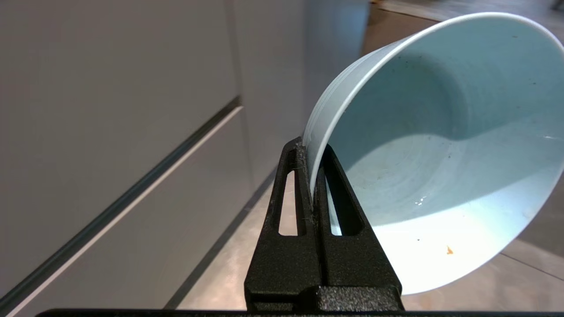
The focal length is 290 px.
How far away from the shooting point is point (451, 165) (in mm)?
207

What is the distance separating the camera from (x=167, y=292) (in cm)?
62.6

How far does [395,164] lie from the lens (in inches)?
8.44

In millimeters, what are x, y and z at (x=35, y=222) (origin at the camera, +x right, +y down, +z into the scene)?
(-279, 66, 319)

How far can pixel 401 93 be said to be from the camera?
188mm

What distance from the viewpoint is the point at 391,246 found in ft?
0.67

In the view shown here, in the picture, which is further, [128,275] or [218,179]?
[218,179]

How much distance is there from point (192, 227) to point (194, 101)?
28.5cm

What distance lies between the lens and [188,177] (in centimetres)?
53.1

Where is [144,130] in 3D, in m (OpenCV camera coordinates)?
(-0.194, -0.047, 0.399)

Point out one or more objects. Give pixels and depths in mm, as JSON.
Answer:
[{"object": "pale blue dish", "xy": [441, 145], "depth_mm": 207}, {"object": "tiny orange crumb", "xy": [449, 251], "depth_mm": 193}]

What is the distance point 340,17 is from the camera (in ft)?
2.89

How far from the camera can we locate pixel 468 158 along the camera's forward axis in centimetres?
20.0

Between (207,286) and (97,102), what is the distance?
603 millimetres

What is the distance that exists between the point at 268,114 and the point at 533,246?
2.877ft

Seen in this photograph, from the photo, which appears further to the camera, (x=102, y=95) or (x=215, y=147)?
(x=215, y=147)

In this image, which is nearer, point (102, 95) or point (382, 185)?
point (382, 185)

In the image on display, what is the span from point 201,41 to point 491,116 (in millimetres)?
383
